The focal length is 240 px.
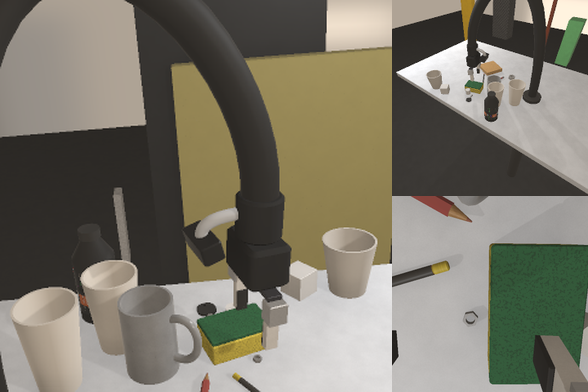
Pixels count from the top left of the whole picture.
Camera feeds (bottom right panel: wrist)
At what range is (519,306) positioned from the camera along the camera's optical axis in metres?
0.135

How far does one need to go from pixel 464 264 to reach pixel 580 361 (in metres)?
0.115

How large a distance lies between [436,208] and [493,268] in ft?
0.186

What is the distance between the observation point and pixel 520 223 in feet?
0.519

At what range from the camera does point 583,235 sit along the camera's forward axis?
162 millimetres

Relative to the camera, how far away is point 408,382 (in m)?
0.181

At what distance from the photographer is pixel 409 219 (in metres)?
0.155

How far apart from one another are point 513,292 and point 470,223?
59 millimetres

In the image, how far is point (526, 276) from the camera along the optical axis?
0.131 meters

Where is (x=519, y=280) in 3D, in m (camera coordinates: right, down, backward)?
(0.016, -0.008, -0.131)

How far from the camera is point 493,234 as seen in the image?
159mm

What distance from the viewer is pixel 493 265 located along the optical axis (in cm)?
12.9

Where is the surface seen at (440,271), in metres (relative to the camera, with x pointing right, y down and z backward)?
(-0.033, -0.015, -0.157)

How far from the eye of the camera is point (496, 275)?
13.0 centimetres

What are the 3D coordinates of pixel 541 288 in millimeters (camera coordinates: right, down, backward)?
(29, -3, -133)
